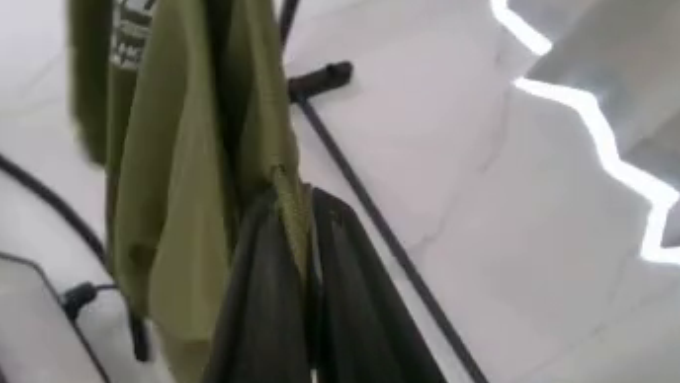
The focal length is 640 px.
**Question:** Is the spot at pixel [8, 149] located more distant from the camera compared to the spot at pixel [655, 180]? Return a boolean.
**Answer:** False

**Question:** What's the range from the camera to the spot at pixel [536, 289] in m? No need to be exact.
**Answer:** Roughly 1.2 m

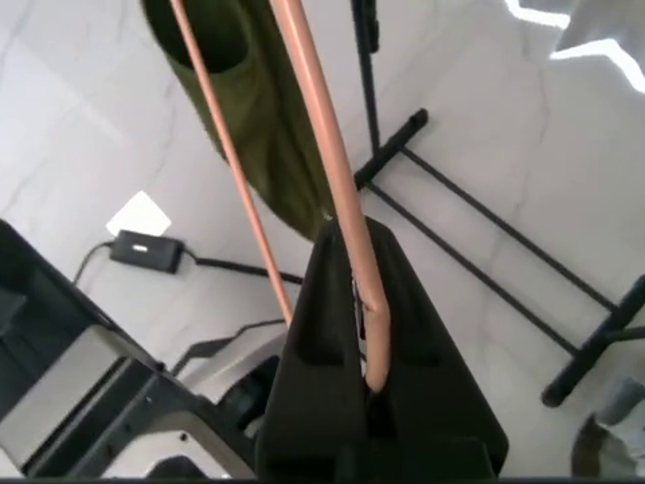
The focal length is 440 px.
**Question:** Is the spot at pixel [116, 66] located more distant from the camera compared to the spot at pixel [367, 51]? Return a boolean.
**Answer:** True

**Question:** What's the range from the camera to the spot at pixel [401, 213] in m? No need to be exact.
**Answer:** Roughly 1.2 m

